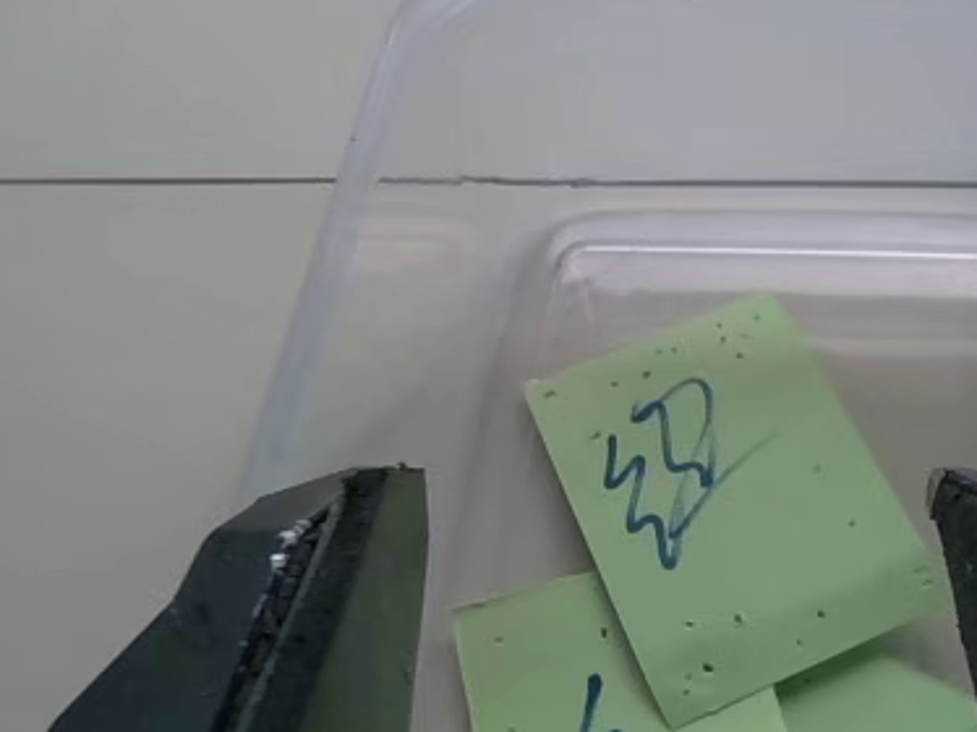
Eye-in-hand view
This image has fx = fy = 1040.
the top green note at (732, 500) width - 5 centimetres.
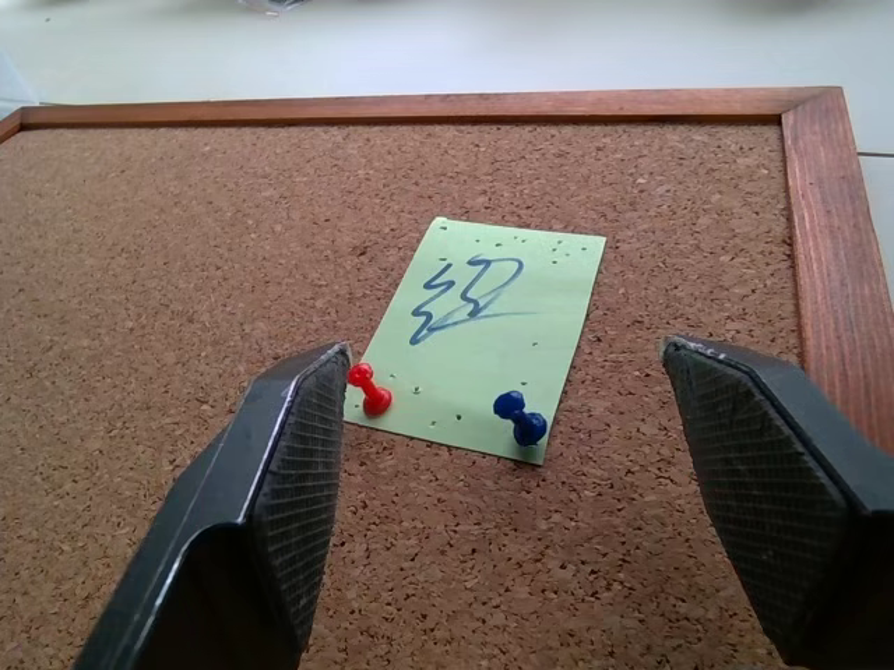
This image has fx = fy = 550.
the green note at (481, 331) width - 5 centimetres.
